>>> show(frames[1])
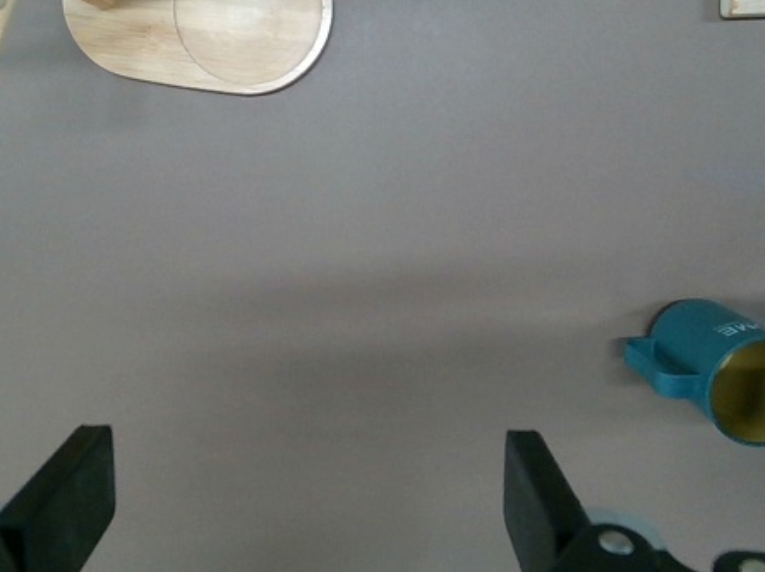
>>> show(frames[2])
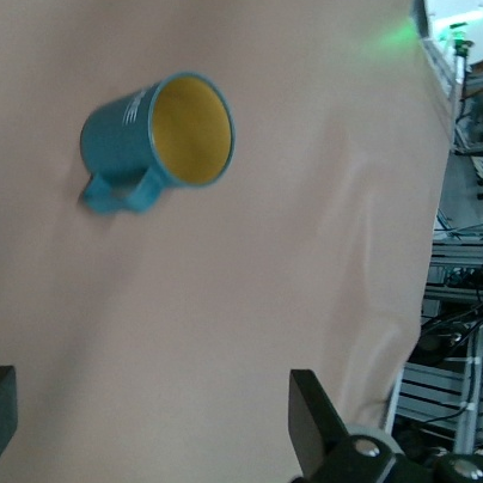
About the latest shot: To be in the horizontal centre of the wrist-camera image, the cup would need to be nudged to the right.
